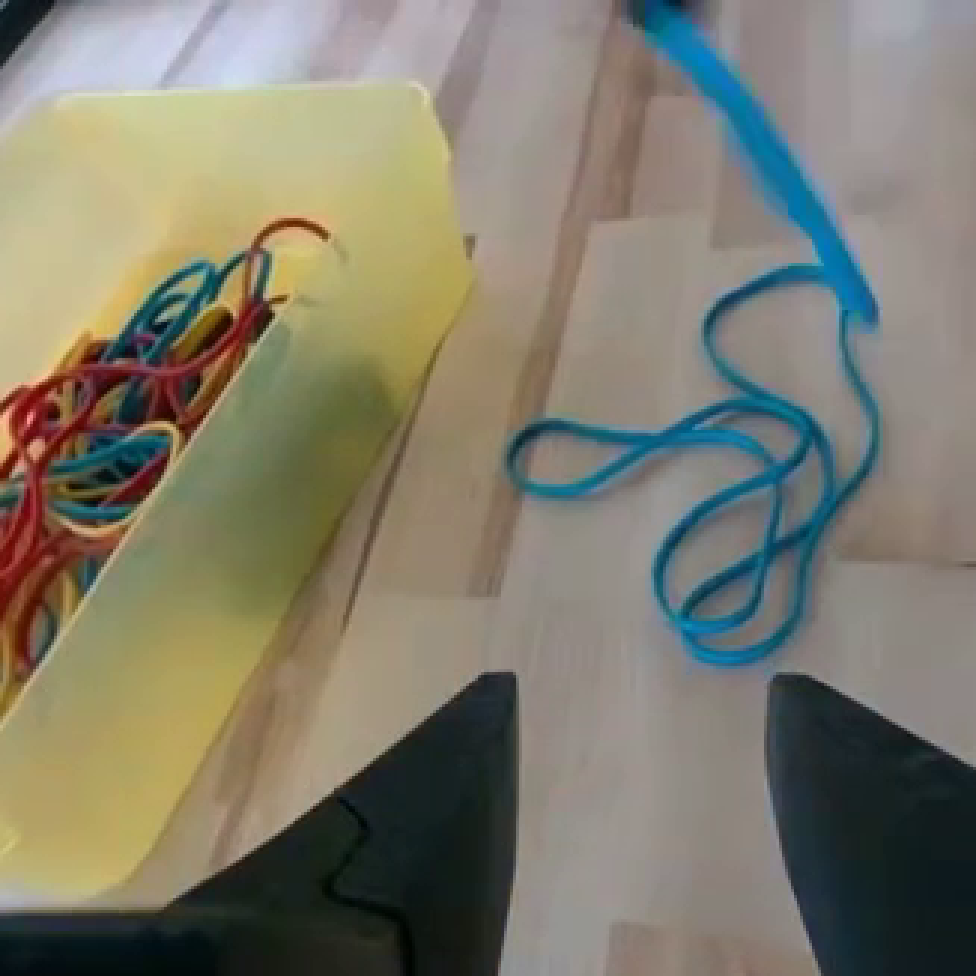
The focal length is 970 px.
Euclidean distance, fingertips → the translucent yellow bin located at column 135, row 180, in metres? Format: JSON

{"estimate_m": 0.367}

